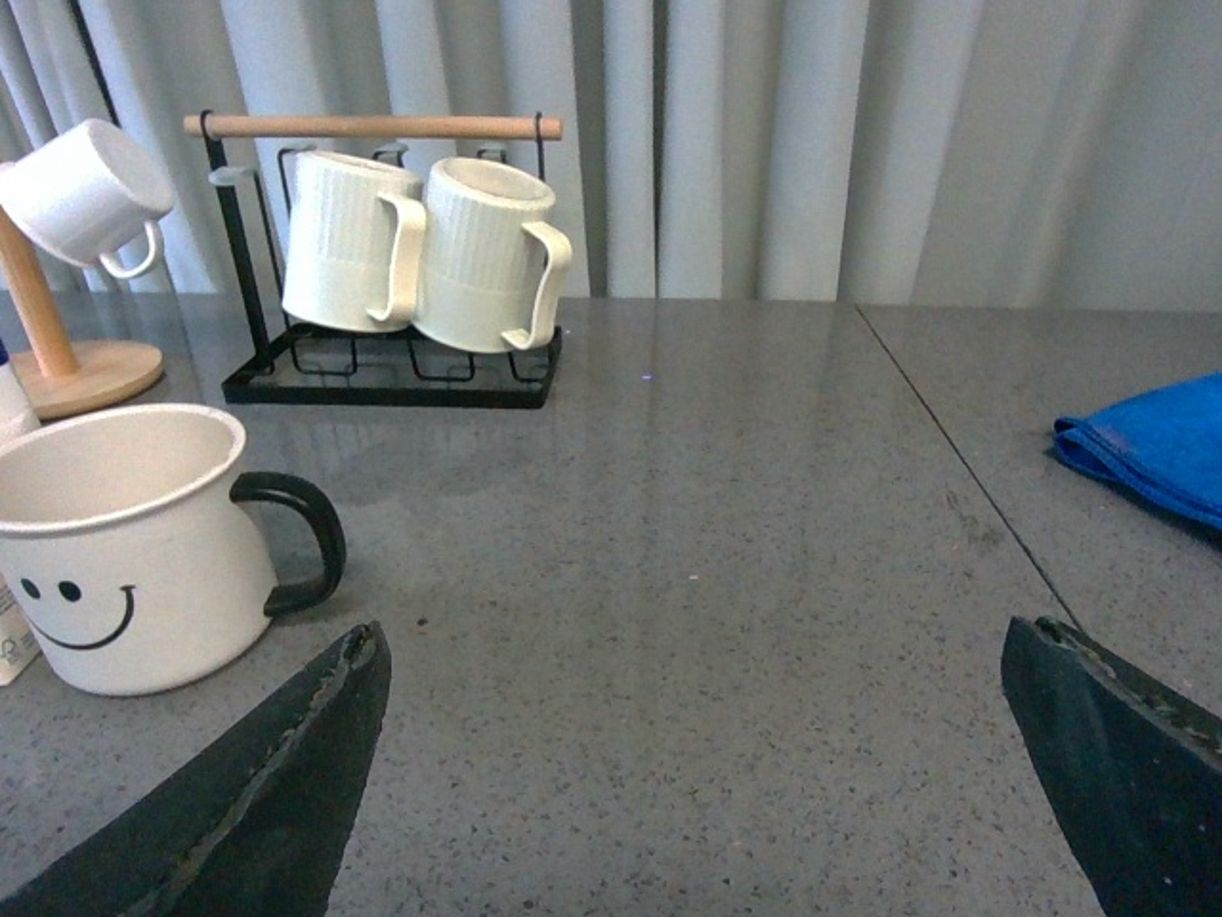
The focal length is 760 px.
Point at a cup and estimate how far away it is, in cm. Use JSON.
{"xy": [126, 543], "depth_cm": 26.2}
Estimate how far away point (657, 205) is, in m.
0.730
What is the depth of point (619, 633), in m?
0.332
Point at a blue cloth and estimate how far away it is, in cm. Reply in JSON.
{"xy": [1158, 449], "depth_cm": 43.2}
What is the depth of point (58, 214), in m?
0.479
